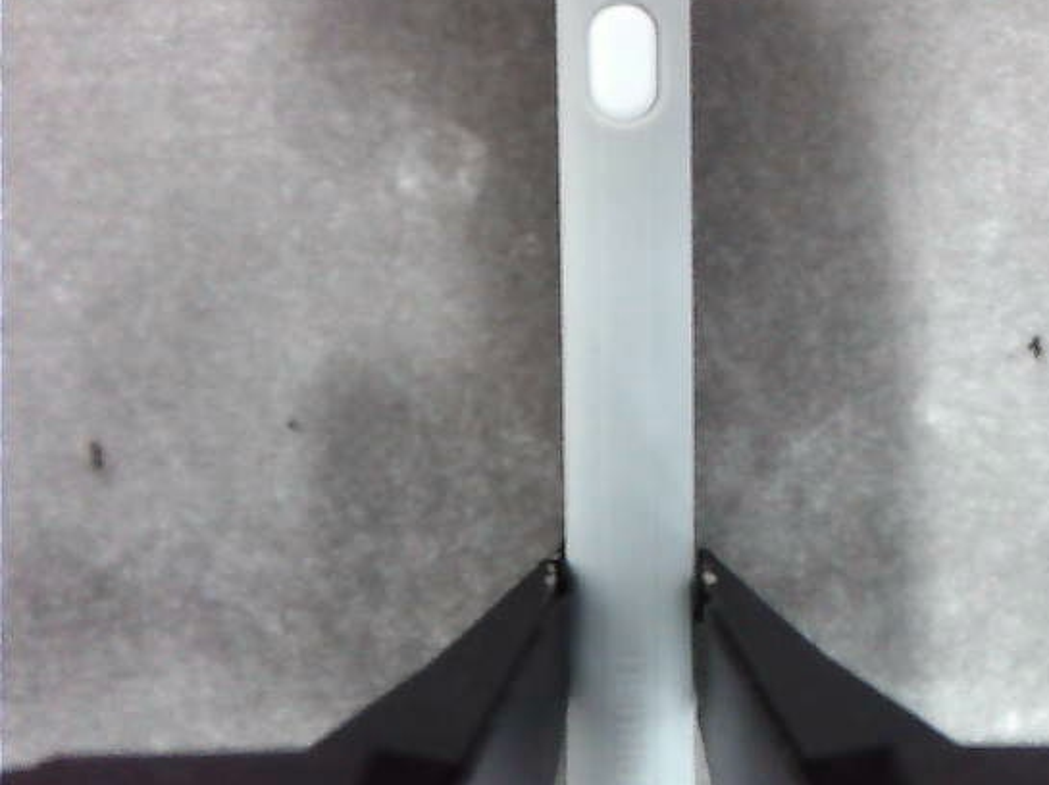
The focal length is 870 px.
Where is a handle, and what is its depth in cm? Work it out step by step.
Pixel: (626, 328)
Endpoints: (562, 397), (693, 396)
Size in the image = √((693 − 562)² + (397 − 396)²) = 131 px
True size ≈ 1.7 cm
Depth = focal length × true size ÷ size in the image = 870 × 1.7 ÷ 131 = 11.3 cm
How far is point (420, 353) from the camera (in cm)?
13.4
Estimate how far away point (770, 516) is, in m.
0.137
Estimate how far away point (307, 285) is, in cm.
13.3
